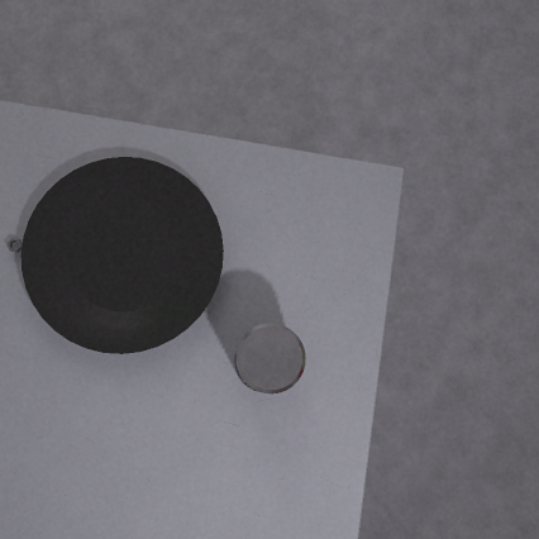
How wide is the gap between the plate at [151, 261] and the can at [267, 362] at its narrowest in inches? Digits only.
2.3
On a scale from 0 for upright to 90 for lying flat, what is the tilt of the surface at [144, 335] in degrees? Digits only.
70
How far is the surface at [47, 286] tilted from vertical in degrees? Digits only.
70
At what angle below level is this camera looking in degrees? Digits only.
78
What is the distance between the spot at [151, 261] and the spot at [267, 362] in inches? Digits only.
8.5
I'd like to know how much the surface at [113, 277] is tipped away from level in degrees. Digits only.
0
